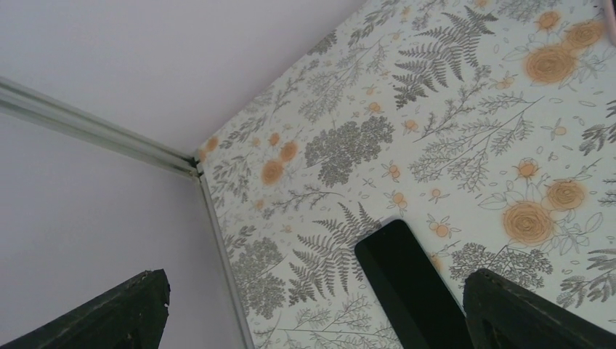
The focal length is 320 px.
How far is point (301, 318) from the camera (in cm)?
38.5
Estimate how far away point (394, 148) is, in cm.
39.1
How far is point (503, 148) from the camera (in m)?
0.329
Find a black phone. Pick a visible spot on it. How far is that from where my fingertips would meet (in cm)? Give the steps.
Where the fingertips would meet: pixel (315, 287), depth ≈ 9.5 cm
Black phone: pixel (413, 294), depth ≈ 32.5 cm
Forward = object depth - fingertip depth = 32.5 - 9.5 = 23.0 cm
Right of the fingertips ≈ 10.7 cm
Down from the fingertips ≈ 9.1 cm
Distance = sqrt(forward^2 + right^2 + down^2) = sqrt(23.0^2 + 10.7^2 + 9.1^2) = 26.9 cm
